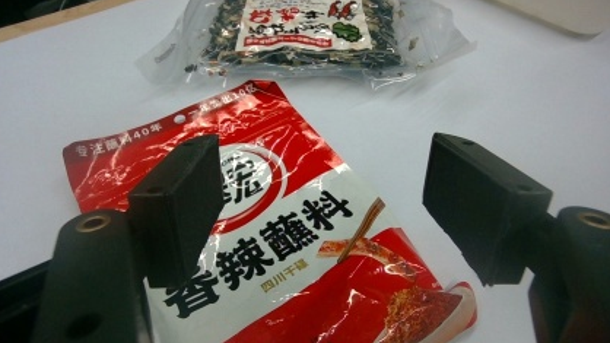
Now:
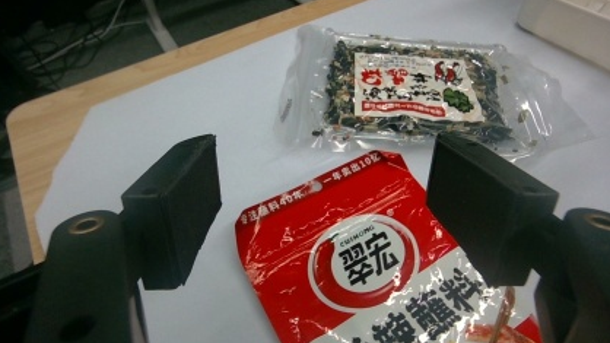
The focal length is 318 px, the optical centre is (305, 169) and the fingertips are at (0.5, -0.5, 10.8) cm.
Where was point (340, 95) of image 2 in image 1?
[224, 34]
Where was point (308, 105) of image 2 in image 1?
[187, 45]
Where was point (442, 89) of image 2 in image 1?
[333, 23]
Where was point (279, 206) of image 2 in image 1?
[132, 139]
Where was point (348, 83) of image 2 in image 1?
[233, 23]
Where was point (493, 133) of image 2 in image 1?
[379, 58]
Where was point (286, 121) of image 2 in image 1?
[163, 63]
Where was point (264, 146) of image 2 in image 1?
[135, 88]
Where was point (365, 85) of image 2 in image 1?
[252, 23]
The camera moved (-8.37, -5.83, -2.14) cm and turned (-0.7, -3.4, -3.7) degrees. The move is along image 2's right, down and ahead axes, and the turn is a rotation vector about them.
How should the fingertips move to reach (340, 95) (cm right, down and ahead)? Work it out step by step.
Same point in image 1: (224, 34)
Lens distortion: small
Without the rotation = (224, 34) rotated by (0.7, 3.4, 3.7) degrees = (252, 27)
Shift in x = 252 - 340 = -88 px
Pixels from centre = 252 - 305 = -53 px
Depth = (focal length × move right - pixels from centre × move ahead) / shift = (318 × (-8.37) - (-53) × (-2.14)) / (-88) = (-2661.66 - 113.42) / (-88) = -2775.08 / (-88) = 31.5 cm
Right of the camera = (x - centre x) × depth / focal length = (340 - 305) × 31.5 / 318 = 3.5 cm
Down from the camera = (y - centre y) × depth / focal length = (95 - 169) × 31.5 / 318 = -7.3 cm
From the fingertips = (right, down, depth) - fingertips = (3.5, -7.3, 31.5) - (0.5, -0.5, 10.8) = (3.0, -6.8, 20.7) cm
Between the fingers? no
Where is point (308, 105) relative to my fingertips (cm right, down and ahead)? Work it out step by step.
Same point in image 1: (187, 45)
Lens distortion: small
Without the rotation = (187, 45) rotated by (0.7, 3.4, 3.7) degrees = (216, 36)
Shift in x = 216 - 308 = -92 px
Pixels from centre = 216 - 305 = -89 px
Depth = (focal length × move right - pixels from centre × move ahead) / shift = (318 × (-8.37) - (-89) × (-2.14)) / (-92) = (-2661.66 - 190.46) / (-92) = -2852.12 / (-92) = 31.0 cm
Right of the camera = (x - centre x) × depth / focal length = (308 - 305) × 31.0 / 318 = 0.3 cm
Down from the camera = (y - centre y) × depth / focal length = (105 - 169) × 31.0 / 318 = -6.2 cm
From the fingertips = (right, down, depth) - fingertips = (0.3, -6.2, 31.0) - (0.5, -0.5, 10.8) = (-0.2, -5.7, 20.2) cm
Between the fingers? no
